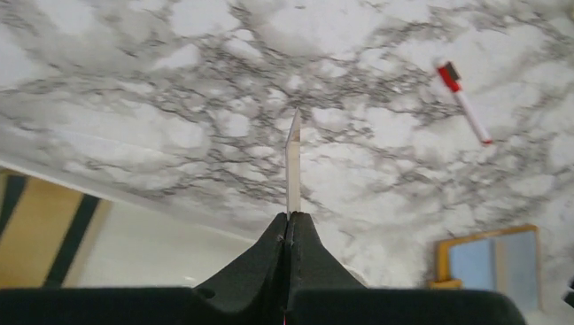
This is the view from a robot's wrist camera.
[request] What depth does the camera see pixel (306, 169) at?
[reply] Approximately 36.0 cm
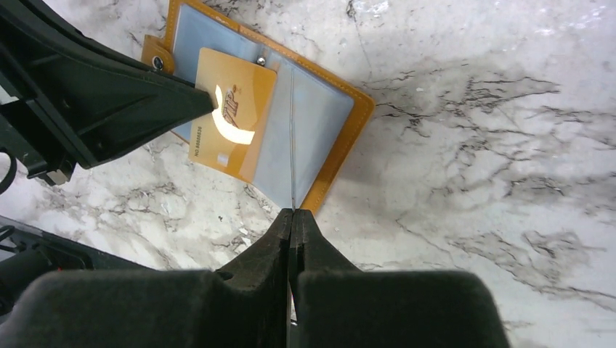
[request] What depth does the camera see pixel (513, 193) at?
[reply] Approximately 17.2 cm
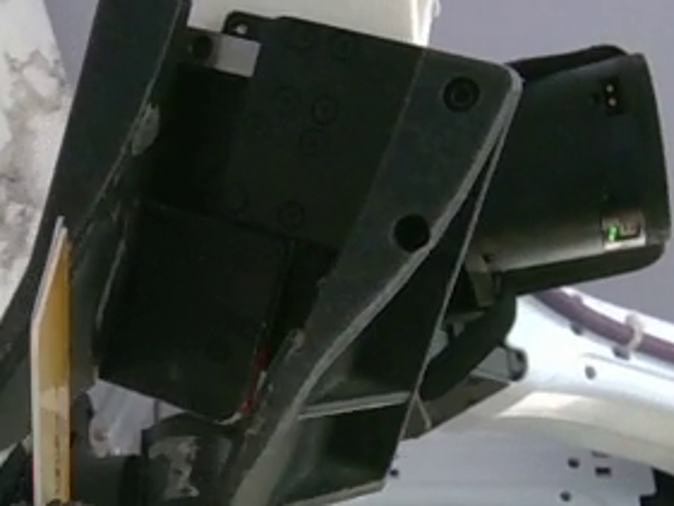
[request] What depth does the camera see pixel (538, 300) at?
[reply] Approximately 43.1 cm
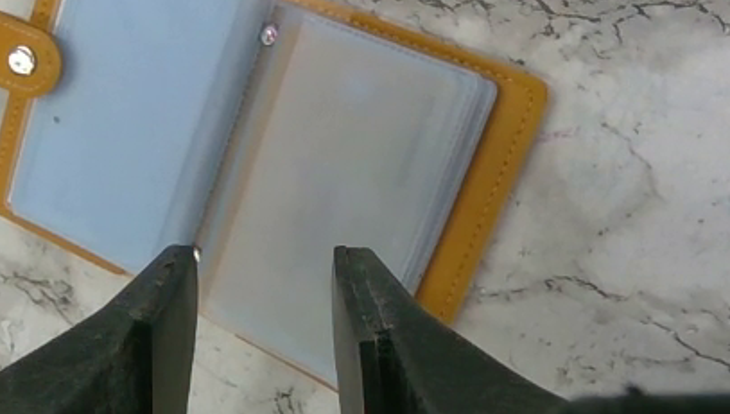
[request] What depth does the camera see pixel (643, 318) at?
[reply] Approximately 20.3 cm
